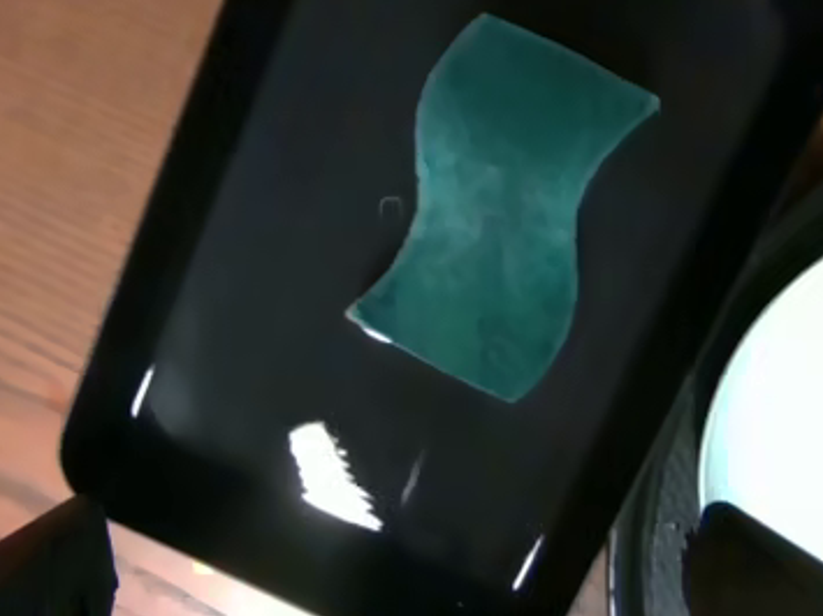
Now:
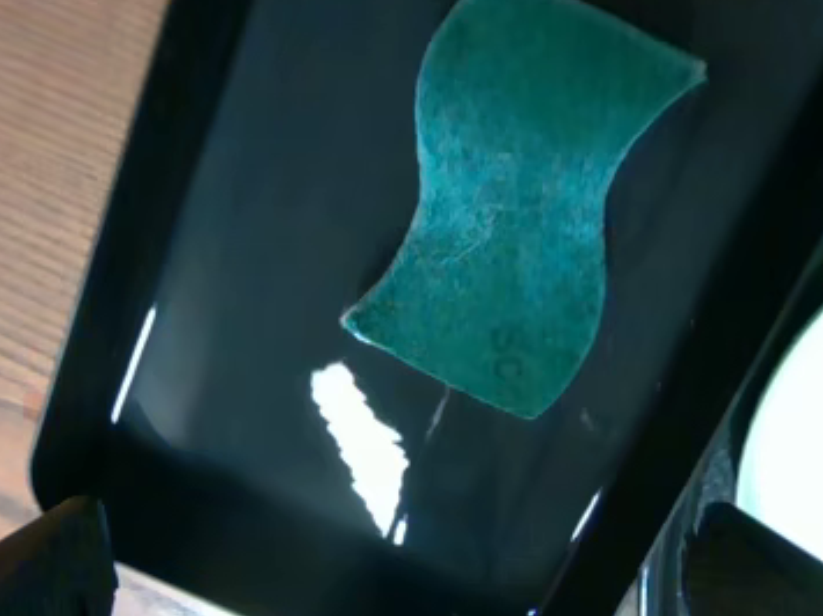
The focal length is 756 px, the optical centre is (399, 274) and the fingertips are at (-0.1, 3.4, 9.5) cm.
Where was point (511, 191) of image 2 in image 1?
[497, 199]
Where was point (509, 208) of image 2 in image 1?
[495, 214]
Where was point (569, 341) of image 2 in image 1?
[546, 332]
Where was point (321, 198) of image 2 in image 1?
[330, 208]
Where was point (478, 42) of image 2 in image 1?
[471, 75]
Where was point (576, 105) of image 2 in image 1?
[552, 128]
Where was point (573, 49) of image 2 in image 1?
[551, 82]
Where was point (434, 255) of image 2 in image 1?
[430, 255]
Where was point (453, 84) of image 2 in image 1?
[448, 109]
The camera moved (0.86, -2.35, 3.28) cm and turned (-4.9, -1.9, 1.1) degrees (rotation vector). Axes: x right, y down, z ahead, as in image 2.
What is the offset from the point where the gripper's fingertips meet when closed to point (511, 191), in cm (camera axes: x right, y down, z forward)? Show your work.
Same point in image 1: (497, 199)
Lens distortion: small
Without the rotation = (497, 199) rotated by (4.9, 1.9, -1.1) degrees = (522, 130)
Disparity in y = 130 - 191 = -61 px
Pixels from centre = 130 - 274 = -144 px
Depth = (focal length * move down - pixels from centre * move ahead) / disparity = (756 * (-2.35) - (-144) * 3.28) / (-61) = (-1776.6 - (-472.32)) / (-61) = -1304.28 / (-61) = 21.4 cm
Right of the camera = (x - centre x) * depth / focal length = (511 - 399) * 21.4 / 756 = 3.2 cm
Down from the camera = (y - centre y) * depth / focal length = (191 - 274) * 21.4 / 756 = -2.3 cm
Offset = (right, down, depth) - fingertips = (3.2, -2.3, 21.4) - (-0.1, 3.4, 9.5) = (3.3, -5.7, 11.9) cm
Between the fingers? no
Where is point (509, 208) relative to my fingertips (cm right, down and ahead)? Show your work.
Same point in image 1: (495, 214)
Lens distortion: small
Without the rotation = (495, 214) rotated by (4.9, 1.9, -1.1) degrees = (520, 146)
Disparity in y = 146 - 208 = -62 px
Pixels from centre = 146 - 274 = -128 px
Depth = (focal length * move down - pixels from centre * move ahead) / disparity = (756 * (-2.35) - (-128) * 3.28) / (-62) = (-1776.6 - (-419.84)) / (-62) = -1356.76 / (-62) = 21.9 cm
Right of the camera = (x - centre x) * depth / focal length = (509 - 399) * 21.9 / 756 = 3.2 cm
Down from the camera = (y - centre y) * depth / focal length = (208 - 274) * 21.9 / 756 = -1.9 cm
Offset = (right, down, depth) - fingertips = (3.2, -1.9, 21.9) - (-0.1, 3.4, 9.5) = (3.3, -5.3, 12.4) cm
Between the fingers? no
